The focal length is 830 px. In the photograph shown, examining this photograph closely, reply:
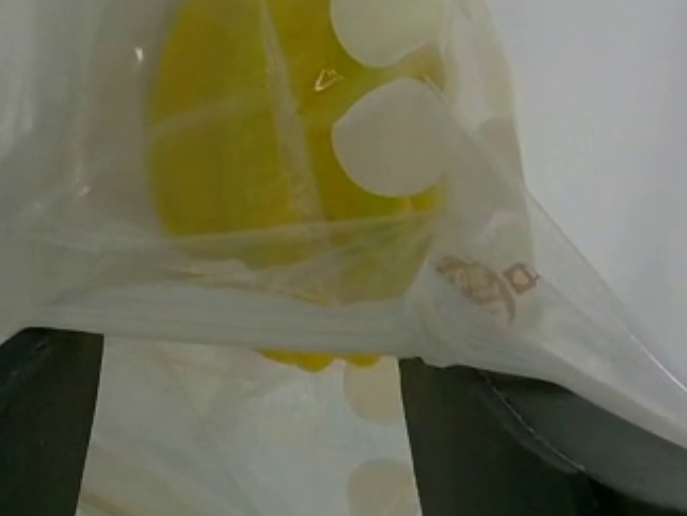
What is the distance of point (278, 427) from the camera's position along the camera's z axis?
7.95 inches

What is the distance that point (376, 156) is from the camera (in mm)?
150

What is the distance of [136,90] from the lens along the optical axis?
165mm

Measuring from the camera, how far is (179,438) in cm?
18.6

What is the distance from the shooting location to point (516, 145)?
25.4 cm

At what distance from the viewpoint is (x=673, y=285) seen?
0.330 meters

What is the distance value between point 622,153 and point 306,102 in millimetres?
175

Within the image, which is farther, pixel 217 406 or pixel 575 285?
pixel 575 285

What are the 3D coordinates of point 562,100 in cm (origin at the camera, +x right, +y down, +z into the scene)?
(6.8, -5.0, 26.9)

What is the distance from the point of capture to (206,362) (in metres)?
0.186

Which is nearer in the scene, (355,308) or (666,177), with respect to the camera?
(355,308)

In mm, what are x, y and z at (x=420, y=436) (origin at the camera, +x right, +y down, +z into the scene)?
(12, 28, 137)

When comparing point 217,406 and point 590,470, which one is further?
point 217,406

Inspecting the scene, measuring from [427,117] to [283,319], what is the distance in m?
0.047

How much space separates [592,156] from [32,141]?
7.49 inches

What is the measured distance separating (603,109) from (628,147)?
2.1 centimetres

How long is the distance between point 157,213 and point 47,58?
0.039 metres

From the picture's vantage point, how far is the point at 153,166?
0.159 m

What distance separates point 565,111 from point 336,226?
0.482ft

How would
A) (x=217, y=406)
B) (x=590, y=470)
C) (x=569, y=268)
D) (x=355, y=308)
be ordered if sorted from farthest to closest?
(x=569, y=268), (x=217, y=406), (x=355, y=308), (x=590, y=470)

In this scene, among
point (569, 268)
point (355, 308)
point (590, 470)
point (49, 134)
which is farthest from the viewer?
point (569, 268)

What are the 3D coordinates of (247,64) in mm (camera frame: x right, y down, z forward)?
(-18, -37, 156)

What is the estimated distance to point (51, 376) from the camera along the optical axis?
0.118 meters
